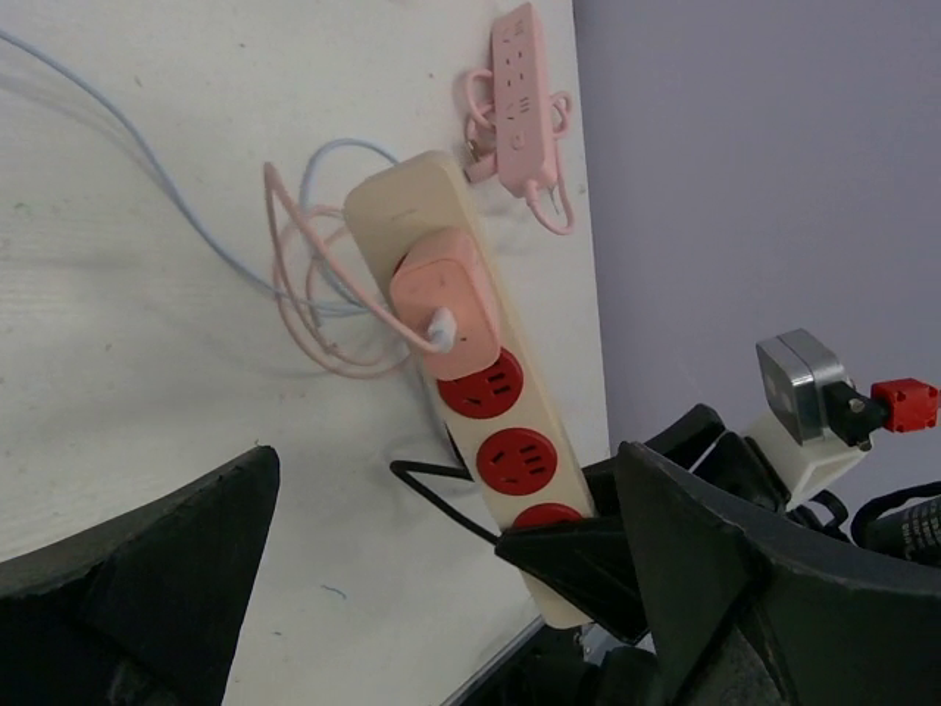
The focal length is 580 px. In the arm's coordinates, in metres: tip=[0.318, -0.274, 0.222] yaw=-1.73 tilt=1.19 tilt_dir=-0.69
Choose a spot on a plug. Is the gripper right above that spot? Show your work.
Plug: at (443, 296)
Going straight down, the gripper lands at: (118, 430)
Gap right in the image ≈ 0.026 m
Gap up in the image ≈ 0.048 m
Image right, in the arm's axes = (cos(yaw), sin(yaw)) = (cos(-1.73), sin(-1.73)) = (-0.159, -0.987)
Image up, in the arm's axes = (-sin(yaw), cos(yaw)) = (0.987, -0.159)
Move = gap right × image right + gap up × image up = 0.026 × (-0.159, -0.987) + 0.048 × (0.987, -0.159) = (0.043, -0.033) m
Target = tip + move = (0.318, -0.274) + (0.043, -0.033) = (0.361, -0.307) m
Distance to move = √(0.043² + (-0.033)²) = 0.054 m
Lined up (within 0.02 m)? 0.054 ≥ 0.02, so no
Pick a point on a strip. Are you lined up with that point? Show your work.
Strip: at (507, 440)
Going straight down, the gripper lands at: (118, 430)
Gap right in the image ≈ 0.097 m
Gap up in the image ≈ -0.003 m
Image right, in the arm's axes = (cos(yaw), sin(yaw)) = (cos(-1.73), sin(-1.73)) = (-0.159, -0.987)
Image up, in the arm's axes = (-sin(yaw), cos(yaw)) = (0.987, -0.159)
Move = gap right × image right + gap up × image up = 0.097 × (-0.159, -0.987) + (-0.003) × (0.987, -0.159) = (-0.018, -0.095) m
Target = tip + move = (0.318, -0.274) + (-0.018, -0.095) = (0.300, -0.369) m
Distance to move = √((-0.018)² + (-0.095)²) = 0.097 m
Lined up (within 0.02 m)? 0.097 ≥ 0.02, so no
